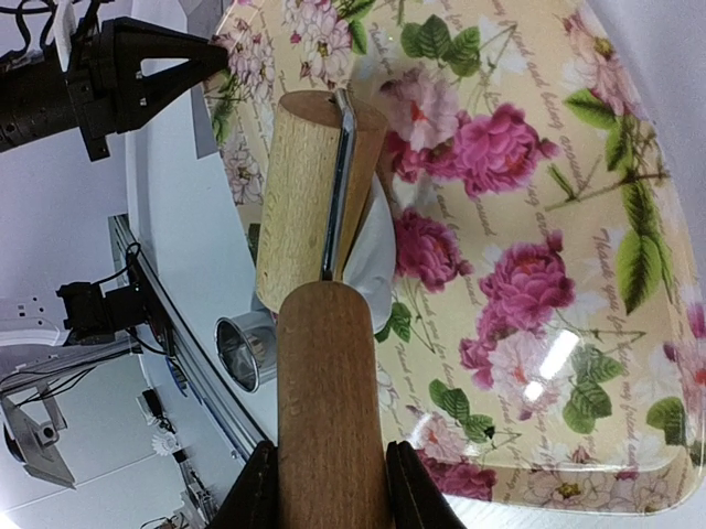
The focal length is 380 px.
Which has the lower depth value, the flowered board located at <530, 220> or the wooden rolling pin located at <303, 198>?
=> The flowered board.
i need the depth for the point at <143, 509>
Measure in inches.
=> 51.9 inches.
What's the distance from my viewpoint to the point at <482, 281> in inches?
=> 4.9 inches.
The point at <124, 342> or the point at <293, 486>, which one's closer?
=> The point at <293, 486>.
How far is the point at <450, 207> from where the picture was taken in inches?
=> 4.9 inches.
What's the range from the camera to the point at <585, 246> in inches?
=> 3.7 inches.
